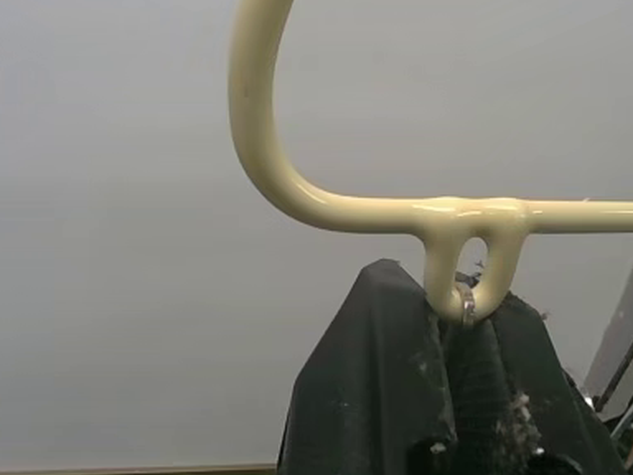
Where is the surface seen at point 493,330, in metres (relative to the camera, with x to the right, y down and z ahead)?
(0.021, 0.011, 0.076)

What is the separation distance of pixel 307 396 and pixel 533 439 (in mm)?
24

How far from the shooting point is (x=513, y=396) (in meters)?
0.067

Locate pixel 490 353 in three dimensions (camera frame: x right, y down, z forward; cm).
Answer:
(2.0, 1.3, 7.3)

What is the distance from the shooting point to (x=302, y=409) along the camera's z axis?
2.69 inches

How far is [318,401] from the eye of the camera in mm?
68

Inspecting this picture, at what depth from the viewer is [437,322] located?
7.6cm

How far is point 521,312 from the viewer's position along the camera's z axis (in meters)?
0.079

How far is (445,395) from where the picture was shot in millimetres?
66

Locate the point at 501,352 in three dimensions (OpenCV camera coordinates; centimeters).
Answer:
(2.1, 1.3, 7.2)

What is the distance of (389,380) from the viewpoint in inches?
2.63

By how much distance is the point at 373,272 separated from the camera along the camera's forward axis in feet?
0.266

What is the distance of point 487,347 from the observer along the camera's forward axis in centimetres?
7.4
